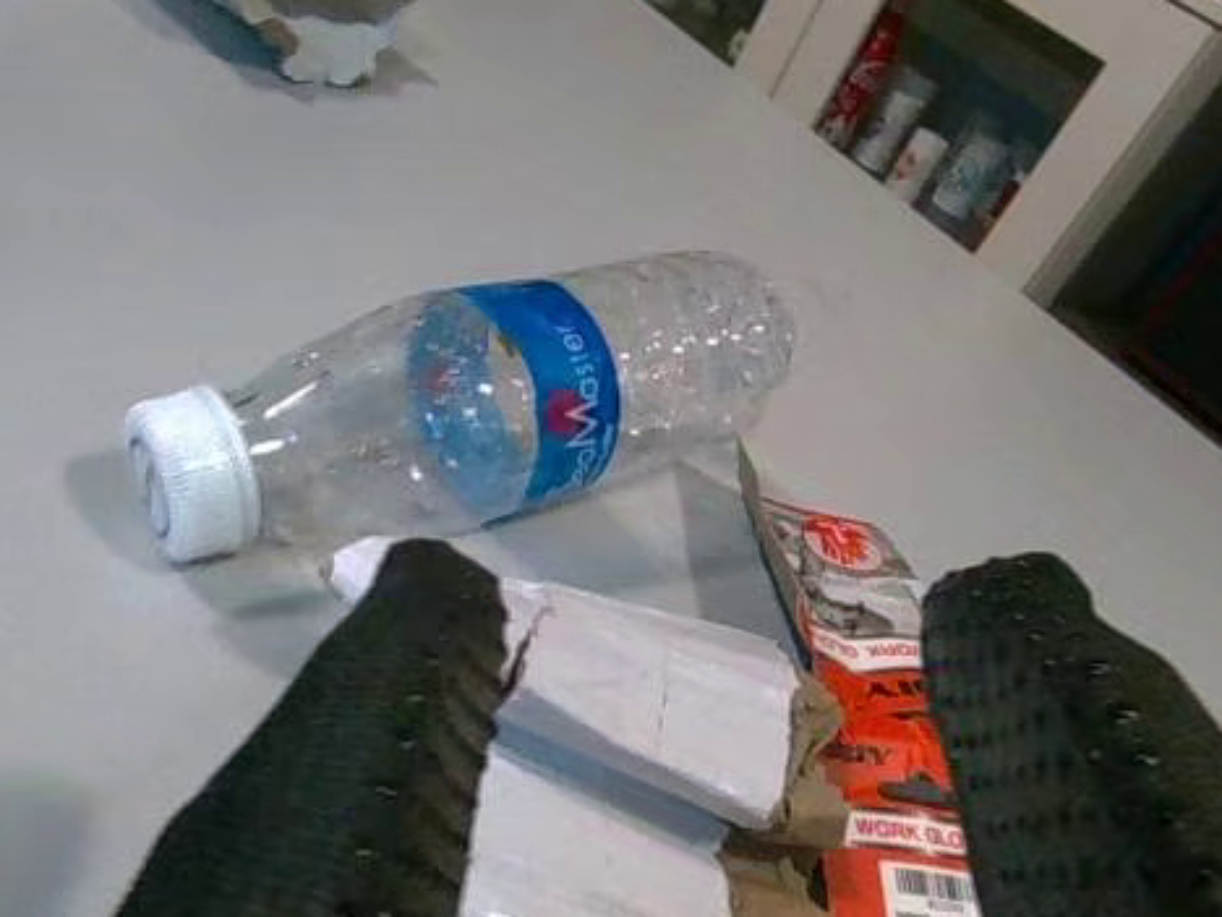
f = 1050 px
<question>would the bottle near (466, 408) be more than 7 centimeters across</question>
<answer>no</answer>
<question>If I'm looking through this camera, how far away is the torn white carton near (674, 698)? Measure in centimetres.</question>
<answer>The depth is 18.9 centimeters.</answer>
